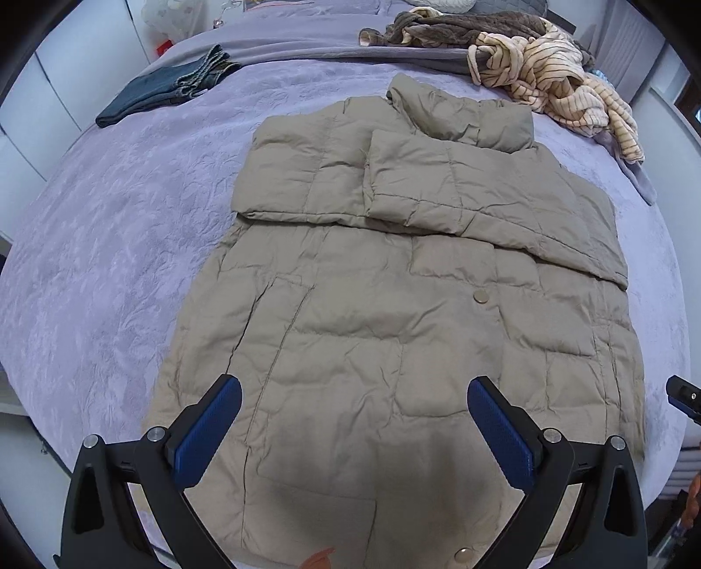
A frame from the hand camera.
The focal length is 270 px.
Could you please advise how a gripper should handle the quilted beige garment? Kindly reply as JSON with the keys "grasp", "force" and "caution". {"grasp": "pinch a fold of the fabric along an edge", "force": "gentle but firm enough to stop the cloth slipping", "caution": "avoid pulling on the snap buttons or catching the sheet underneath"}
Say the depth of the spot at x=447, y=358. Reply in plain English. Estimated at 198 millimetres.
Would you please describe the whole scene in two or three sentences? A puffy beige garment is spread out on a bed with a pale lavender cover, its upper part folded over. Dark blue folded fabric and a heap of brown and cream striped cloth lie towards the far side of the bed. Two black gripper fingers with blue pads reach in from the bottom of the view.
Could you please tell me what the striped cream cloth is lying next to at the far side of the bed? The striped cream cloth is lying next to a dark brown cloth.
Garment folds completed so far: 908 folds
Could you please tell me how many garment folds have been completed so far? 908 folds
